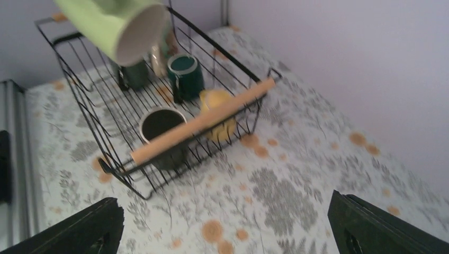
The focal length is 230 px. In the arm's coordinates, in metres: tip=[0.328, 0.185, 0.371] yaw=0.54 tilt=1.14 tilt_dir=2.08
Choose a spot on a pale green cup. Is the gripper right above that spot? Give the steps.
Pale green cup: at (120, 24)
Where the gripper would land: below the picture
Error right in the picture ≈ -0.100 m
Error up in the picture ≈ 0.168 m
Picture right, in the arm's axes = (cos(yaw), sin(yaw)) = (cos(0.54), sin(0.54)) = (0.858, 0.514)
Picture up, in the arm's axes = (-sin(yaw), cos(yaw)) = (-0.514, 0.858)
Move = error right × picture right + error up × picture up = -0.100 × (0.858, 0.514) + 0.168 × (-0.514, 0.858) = (-0.172, 0.093) m
New position = tip + move = (0.328, 0.185) + (-0.172, 0.093) = (0.156, 0.278) m
Length of the move = √((-0.172)² + 0.093²) = 0.196 m
Lined up (within 0.02 m)? 0.196 ≥ 0.02, so no
